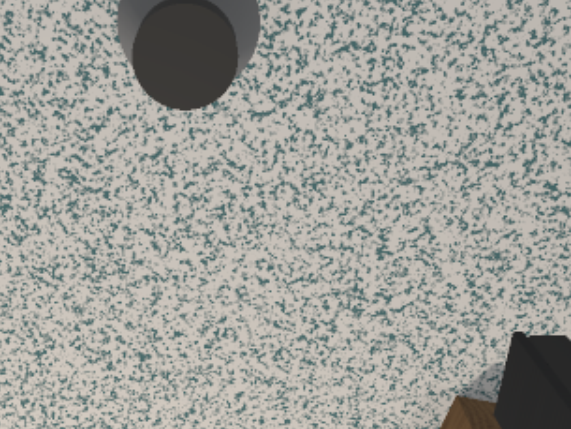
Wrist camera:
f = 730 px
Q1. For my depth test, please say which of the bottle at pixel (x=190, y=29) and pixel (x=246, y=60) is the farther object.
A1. When the bottle at pixel (x=190, y=29) and pixel (x=246, y=60) are compared by camera distance, the farther is pixel (x=246, y=60).

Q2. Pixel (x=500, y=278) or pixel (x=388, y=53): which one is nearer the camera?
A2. When pixel (x=500, y=278) and pixel (x=388, y=53) are compared by distance to the camera, the closer is pixel (x=388, y=53).

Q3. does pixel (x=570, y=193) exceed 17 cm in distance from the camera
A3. yes

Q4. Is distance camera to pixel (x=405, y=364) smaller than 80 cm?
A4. yes

